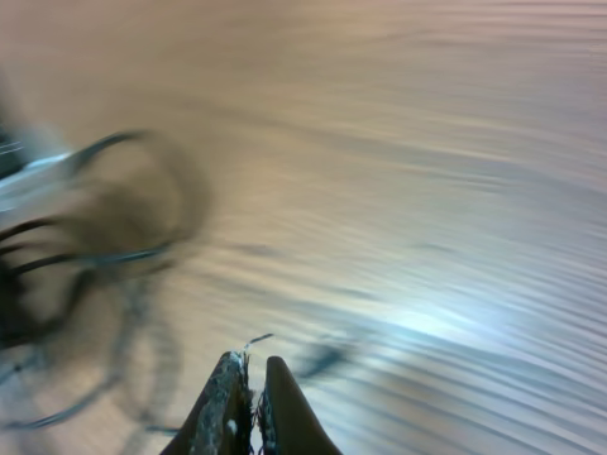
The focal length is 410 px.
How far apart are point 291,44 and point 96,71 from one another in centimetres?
19.8

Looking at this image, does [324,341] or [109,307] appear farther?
[109,307]

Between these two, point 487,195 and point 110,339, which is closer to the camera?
point 487,195

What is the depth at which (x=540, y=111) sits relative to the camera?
0.250 meters

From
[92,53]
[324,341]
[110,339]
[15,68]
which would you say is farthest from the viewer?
[15,68]

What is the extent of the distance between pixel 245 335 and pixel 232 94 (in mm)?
186

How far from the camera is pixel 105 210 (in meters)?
0.313

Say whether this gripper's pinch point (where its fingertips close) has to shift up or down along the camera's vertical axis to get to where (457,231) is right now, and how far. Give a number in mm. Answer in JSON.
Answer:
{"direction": "up", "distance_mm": 32}

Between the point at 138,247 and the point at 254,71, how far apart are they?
0.536 ft

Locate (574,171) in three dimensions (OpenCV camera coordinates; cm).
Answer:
(14.5, -3.0, 23.4)

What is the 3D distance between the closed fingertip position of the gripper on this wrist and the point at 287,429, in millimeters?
34

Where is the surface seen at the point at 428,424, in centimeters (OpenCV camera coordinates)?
(6.1, 9.8, 21.0)

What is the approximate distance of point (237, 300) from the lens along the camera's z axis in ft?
0.848

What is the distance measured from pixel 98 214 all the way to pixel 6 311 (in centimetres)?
12.1

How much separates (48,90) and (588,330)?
0.470 metres

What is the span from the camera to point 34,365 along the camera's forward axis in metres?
0.281

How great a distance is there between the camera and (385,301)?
0.235 metres

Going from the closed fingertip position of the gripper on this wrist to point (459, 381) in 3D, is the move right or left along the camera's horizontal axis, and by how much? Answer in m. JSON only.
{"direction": "right", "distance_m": 0.087}

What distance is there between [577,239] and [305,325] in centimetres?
14.9

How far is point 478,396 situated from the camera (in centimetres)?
20.9

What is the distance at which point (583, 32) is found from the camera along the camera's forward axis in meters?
0.260

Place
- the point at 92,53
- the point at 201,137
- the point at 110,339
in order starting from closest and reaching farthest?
the point at 110,339 < the point at 201,137 < the point at 92,53

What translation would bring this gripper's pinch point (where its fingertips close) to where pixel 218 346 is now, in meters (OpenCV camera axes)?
(-0.043, 0.040, 0.156)

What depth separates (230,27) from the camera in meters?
0.346

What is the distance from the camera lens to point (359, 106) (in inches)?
11.17

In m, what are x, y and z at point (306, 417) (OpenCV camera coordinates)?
(0.000, 0.030, 0.065)

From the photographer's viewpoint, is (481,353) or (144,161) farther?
(144,161)
